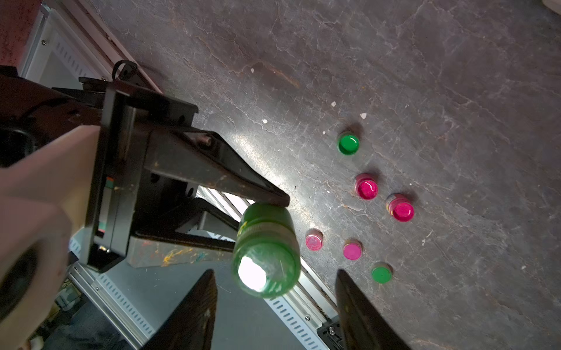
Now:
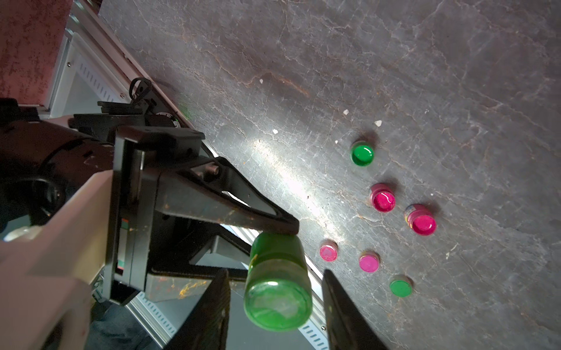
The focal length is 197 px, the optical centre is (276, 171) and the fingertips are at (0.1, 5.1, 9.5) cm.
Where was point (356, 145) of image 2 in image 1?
[342, 136]
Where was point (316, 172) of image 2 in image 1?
[304, 162]
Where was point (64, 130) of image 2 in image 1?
[46, 89]
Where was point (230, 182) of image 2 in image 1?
[221, 156]
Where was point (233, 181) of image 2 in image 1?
[225, 155]
